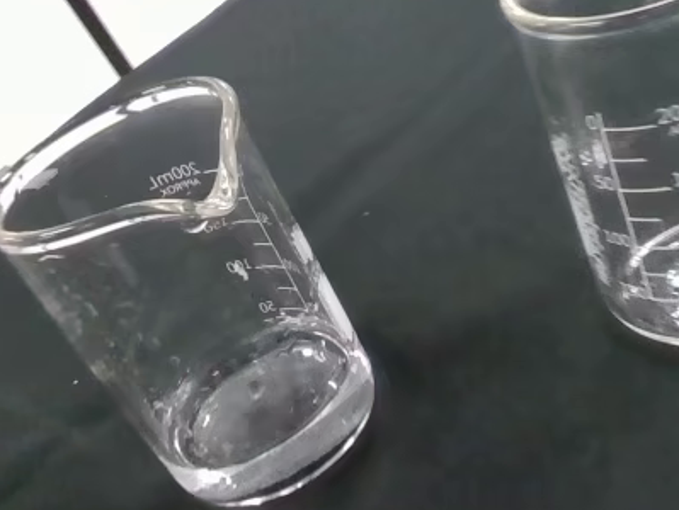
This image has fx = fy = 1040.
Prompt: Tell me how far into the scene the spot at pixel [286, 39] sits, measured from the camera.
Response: 21.8in.

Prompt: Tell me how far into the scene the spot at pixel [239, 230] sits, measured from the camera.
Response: 10.1in.

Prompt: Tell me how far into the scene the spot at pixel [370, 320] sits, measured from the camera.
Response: 13.1in.

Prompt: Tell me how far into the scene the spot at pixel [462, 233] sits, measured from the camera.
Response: 13.8in.

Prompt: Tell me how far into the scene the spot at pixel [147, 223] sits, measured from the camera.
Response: 9.5in.

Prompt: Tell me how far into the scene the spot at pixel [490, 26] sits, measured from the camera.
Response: 18.6in.

